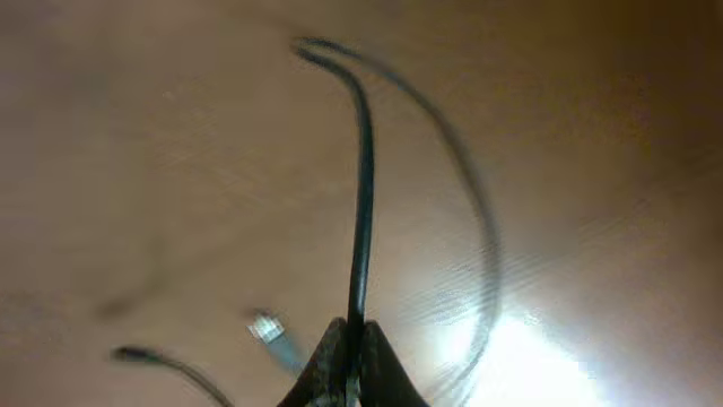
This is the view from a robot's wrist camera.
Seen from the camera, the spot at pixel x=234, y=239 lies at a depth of 0.252 m.
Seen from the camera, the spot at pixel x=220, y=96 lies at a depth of 0.244 m.
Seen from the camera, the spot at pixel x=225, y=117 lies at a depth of 0.245 m.
